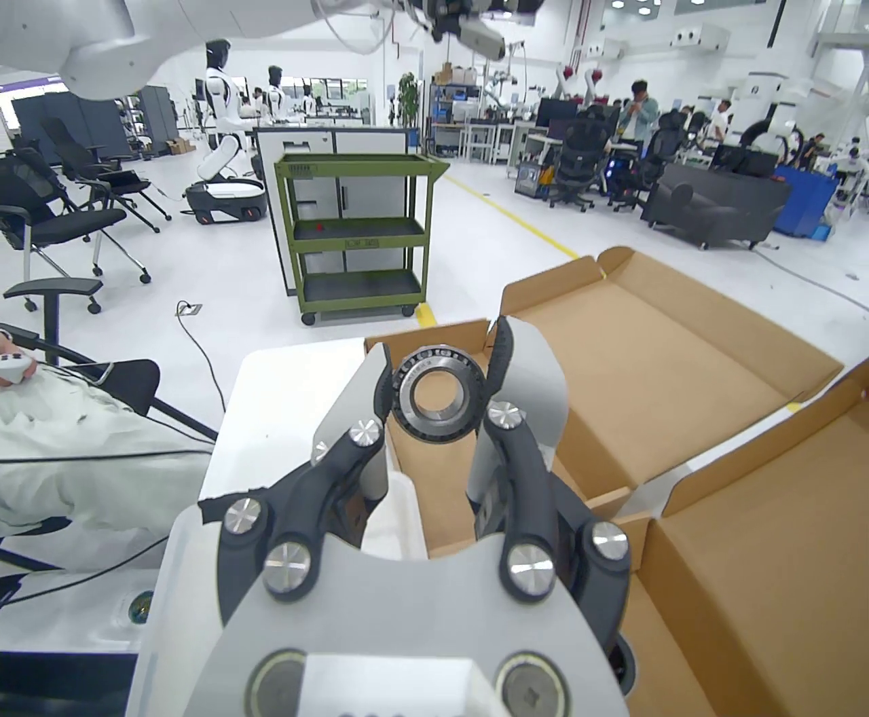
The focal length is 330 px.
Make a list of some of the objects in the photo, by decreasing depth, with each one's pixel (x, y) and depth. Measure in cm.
- green potted plant: [408, 98]; 476.9 cm
- black computer monitor: [549, 109]; 328.0 cm
- black office chair: [581, 157]; 301.2 cm
- white humanoid robot: [240, 198]; 279.0 cm
- black office chair: [664, 145]; 269.8 cm
- black office chair: [78, 162]; 261.3 cm
- black office chair: [694, 132]; 251.3 cm
- green utility cart: [405, 287]; 170.0 cm
- white metal cabinet: [359, 197]; 161.6 cm
- brown cardboard box: [661, 368]; 38.0 cm

